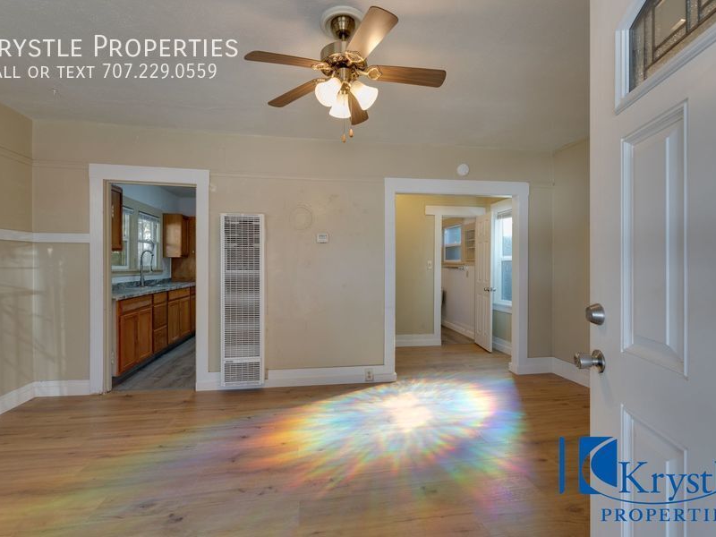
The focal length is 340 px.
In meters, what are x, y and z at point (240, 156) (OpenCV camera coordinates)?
(-1.17, -1.12, 3.35)

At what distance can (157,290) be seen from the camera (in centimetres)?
429

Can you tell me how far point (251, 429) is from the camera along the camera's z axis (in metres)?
2.52

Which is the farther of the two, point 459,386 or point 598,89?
point 459,386

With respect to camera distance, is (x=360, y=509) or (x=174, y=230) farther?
(x=174, y=230)

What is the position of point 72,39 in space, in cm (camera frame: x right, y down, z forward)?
(-167, -134, 197)

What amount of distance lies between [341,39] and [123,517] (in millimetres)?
2702

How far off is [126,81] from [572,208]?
4.16m

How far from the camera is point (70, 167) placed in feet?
10.2

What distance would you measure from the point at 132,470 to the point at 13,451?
0.94m

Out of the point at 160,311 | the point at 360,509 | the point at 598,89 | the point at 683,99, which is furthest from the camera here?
the point at 160,311

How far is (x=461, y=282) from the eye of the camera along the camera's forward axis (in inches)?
240

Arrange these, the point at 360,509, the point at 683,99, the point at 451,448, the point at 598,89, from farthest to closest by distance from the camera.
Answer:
the point at 451,448 → the point at 360,509 → the point at 598,89 → the point at 683,99

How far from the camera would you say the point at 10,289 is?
282 centimetres

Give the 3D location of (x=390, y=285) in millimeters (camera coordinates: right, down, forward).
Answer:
(348, 176, 3598)

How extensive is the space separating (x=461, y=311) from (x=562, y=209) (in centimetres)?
280

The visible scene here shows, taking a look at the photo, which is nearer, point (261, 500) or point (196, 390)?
point (261, 500)

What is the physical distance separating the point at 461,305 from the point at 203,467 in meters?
4.97

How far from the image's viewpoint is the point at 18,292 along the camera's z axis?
9.50ft

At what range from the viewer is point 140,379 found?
12.0ft

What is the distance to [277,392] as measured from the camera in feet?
10.7

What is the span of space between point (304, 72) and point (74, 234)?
2.61 m

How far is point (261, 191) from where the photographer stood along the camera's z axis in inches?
133
